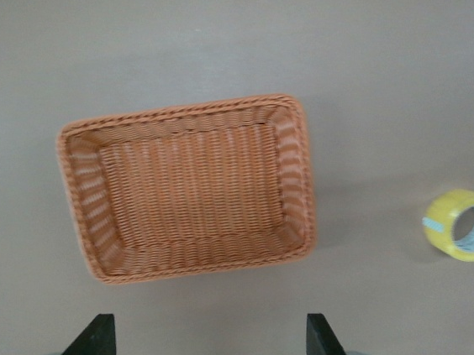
For the TCP to aim directly at the basket at (78, 211), the required in-plane correction is 209mm to the left and 18mm up.
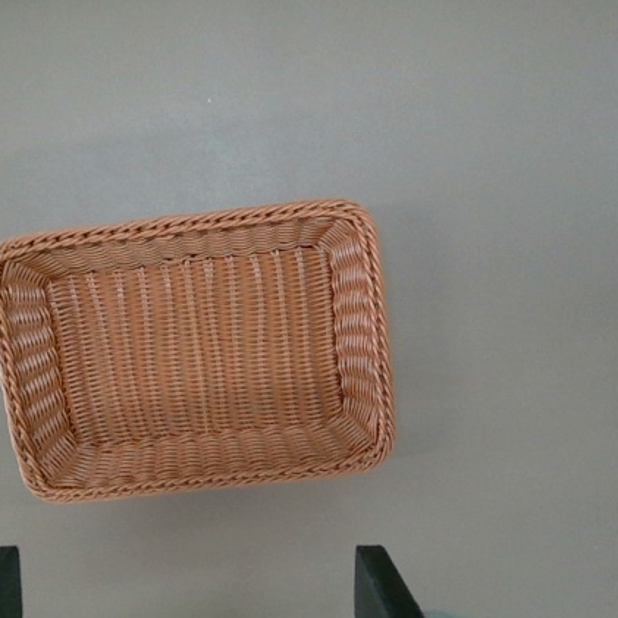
For the TCP to aim directly at the brown wicker basket at (175, 222), the required in-plane correction is 33mm to the left and 137mm up.
